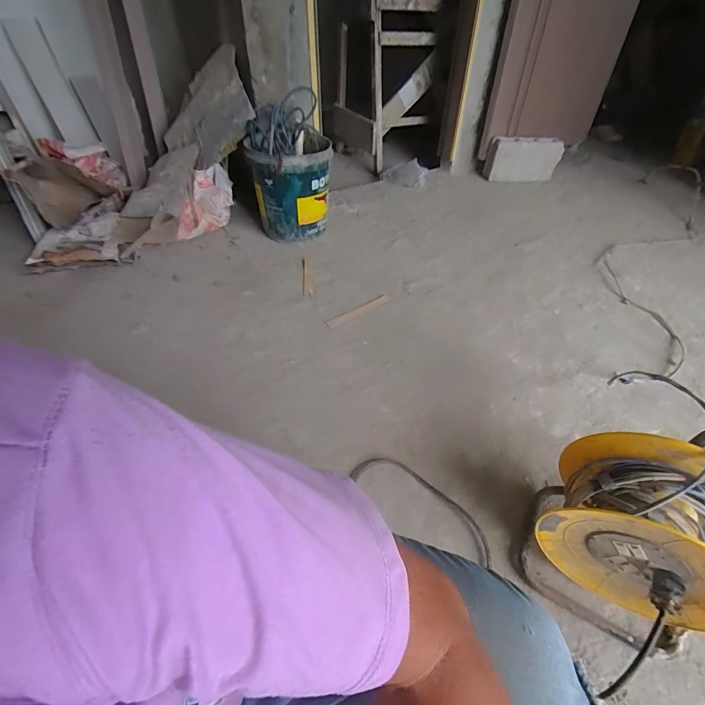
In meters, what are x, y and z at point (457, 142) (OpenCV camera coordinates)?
(0.644, -1.257, 2.299)

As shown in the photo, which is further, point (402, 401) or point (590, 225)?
point (590, 225)

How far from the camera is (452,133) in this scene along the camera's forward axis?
2319 millimetres

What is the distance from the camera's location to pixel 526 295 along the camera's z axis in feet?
4.259

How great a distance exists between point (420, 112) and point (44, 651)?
9.178ft

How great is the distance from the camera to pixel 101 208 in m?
1.579

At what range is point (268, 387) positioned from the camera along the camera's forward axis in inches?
40.98

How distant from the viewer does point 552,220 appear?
1.806 metres

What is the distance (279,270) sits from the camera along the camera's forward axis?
1.458m

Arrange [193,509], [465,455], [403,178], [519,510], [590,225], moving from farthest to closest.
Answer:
[403,178] → [590,225] → [465,455] → [519,510] → [193,509]

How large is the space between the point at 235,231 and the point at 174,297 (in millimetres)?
491

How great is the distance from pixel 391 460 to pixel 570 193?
79.38 inches

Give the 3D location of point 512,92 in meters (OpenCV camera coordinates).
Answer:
(0.939, -1.503, 2.210)

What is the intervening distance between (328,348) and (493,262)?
0.794m

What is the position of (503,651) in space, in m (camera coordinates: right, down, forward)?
(0.113, 0.222, 0.262)

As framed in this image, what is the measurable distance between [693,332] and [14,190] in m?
2.381

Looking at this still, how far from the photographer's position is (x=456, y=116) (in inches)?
89.35

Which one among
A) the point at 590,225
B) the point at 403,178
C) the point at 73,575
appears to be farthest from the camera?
the point at 403,178

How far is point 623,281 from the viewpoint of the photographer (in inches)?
54.10

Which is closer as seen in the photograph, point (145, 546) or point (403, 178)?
point (145, 546)

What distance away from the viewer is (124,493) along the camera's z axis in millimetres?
125

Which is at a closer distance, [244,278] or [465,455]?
[465,455]

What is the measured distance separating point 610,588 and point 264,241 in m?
1.597
